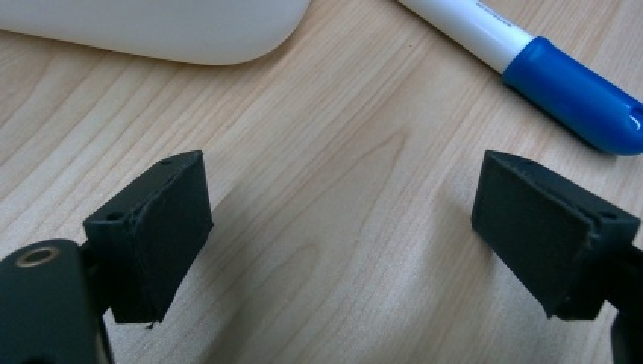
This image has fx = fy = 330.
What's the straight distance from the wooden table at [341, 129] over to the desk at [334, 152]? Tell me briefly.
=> Roughly 0.9 cm.
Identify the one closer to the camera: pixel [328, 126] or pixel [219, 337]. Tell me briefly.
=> Pixel [219, 337] is nearer the lens.
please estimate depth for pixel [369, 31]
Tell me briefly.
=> About 13.1 cm from the camera.
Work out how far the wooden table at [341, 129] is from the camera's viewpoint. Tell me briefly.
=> Depth: 11.4 cm.
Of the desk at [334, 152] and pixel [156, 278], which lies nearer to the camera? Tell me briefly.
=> Pixel [156, 278] is closer.
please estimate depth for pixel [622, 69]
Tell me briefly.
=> Around 12.6 cm.
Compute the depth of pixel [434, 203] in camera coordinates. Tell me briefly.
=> Roughly 10.4 cm from the viewpoint.
